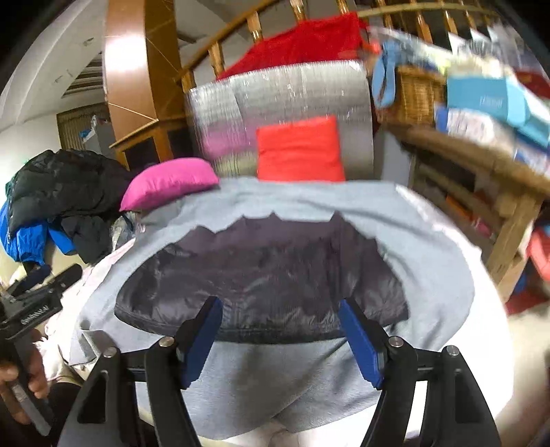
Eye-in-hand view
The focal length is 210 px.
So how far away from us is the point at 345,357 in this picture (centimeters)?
24.1 centimeters.

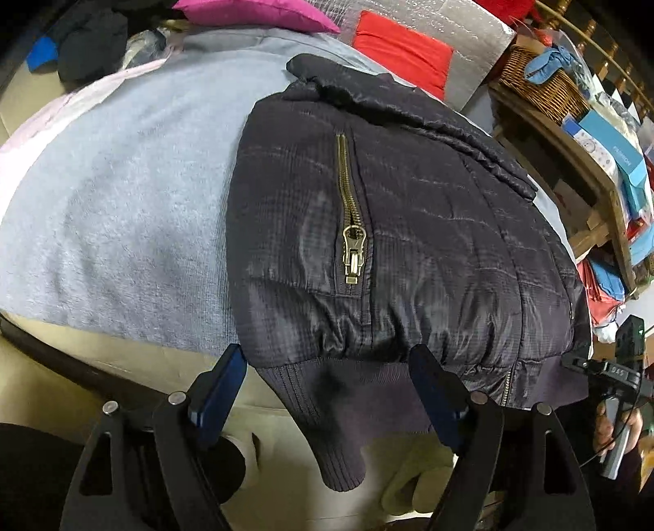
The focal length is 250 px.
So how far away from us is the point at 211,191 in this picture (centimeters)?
14.2 centimeters.

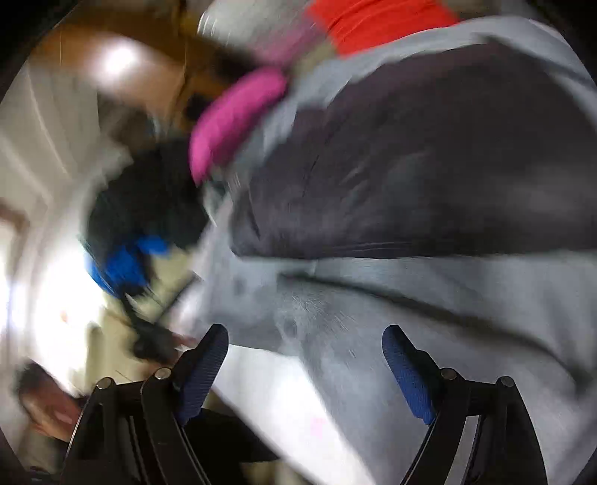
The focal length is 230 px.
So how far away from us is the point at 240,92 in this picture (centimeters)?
55.6 centimeters.

